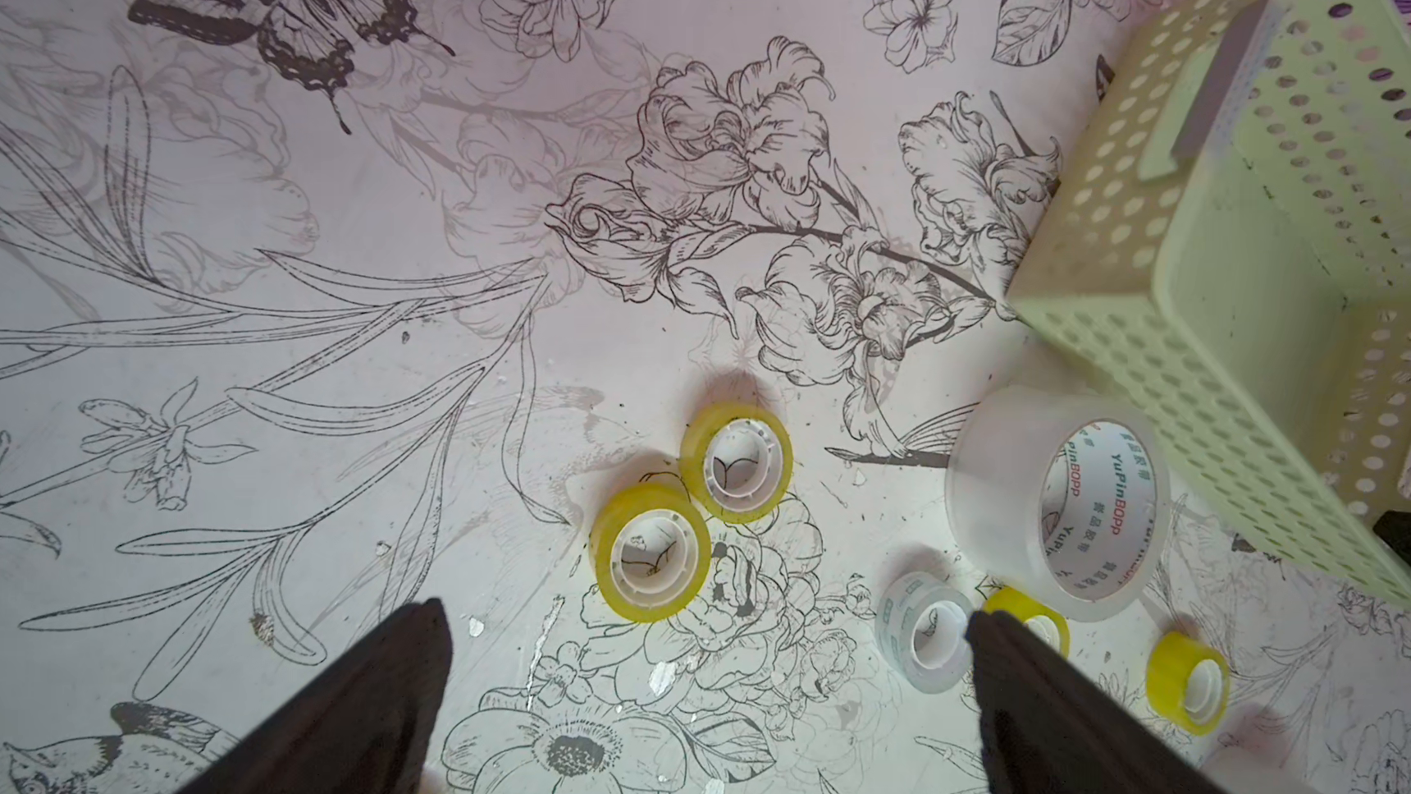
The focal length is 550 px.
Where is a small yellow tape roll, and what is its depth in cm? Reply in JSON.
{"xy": [736, 452], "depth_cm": 24.6}
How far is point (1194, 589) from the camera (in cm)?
34.8
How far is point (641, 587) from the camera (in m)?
0.219
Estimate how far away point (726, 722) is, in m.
0.245
